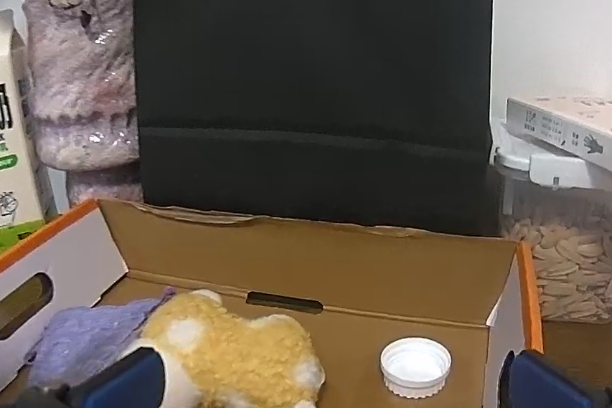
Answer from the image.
If a scanner moves across this frame left to right, which of the yellow plush toy or the white bottle cap near (415, 366) gets scanned earlier?

the yellow plush toy

If this photo were printed on thin paper and viewed from the front, which side would the white bottle cap near (415, 366) be on, left or right?

right

